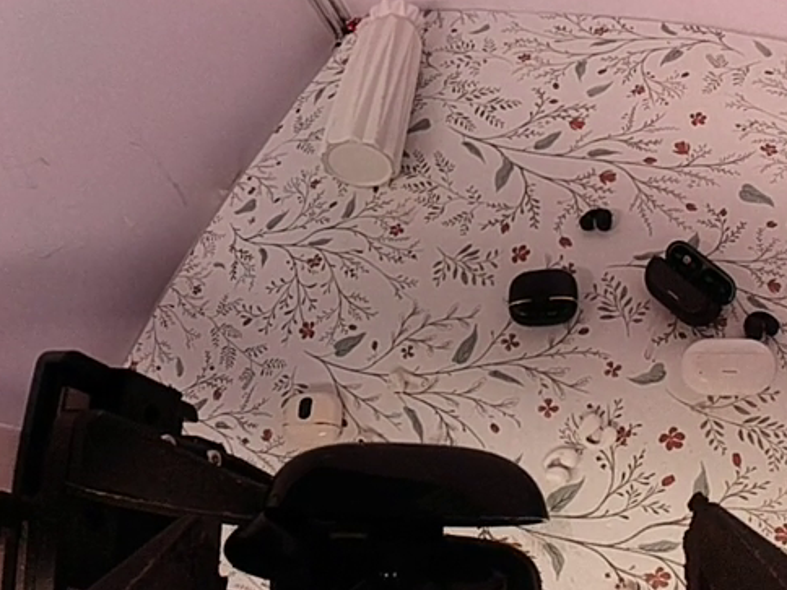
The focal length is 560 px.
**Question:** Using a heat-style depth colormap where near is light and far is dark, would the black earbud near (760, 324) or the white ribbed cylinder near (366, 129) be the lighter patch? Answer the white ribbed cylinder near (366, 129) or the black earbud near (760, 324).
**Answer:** the black earbud

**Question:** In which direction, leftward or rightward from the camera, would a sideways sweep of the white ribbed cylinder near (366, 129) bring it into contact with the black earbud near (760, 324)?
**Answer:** rightward

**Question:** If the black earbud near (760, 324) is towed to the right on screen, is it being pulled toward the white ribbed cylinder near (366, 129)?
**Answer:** no

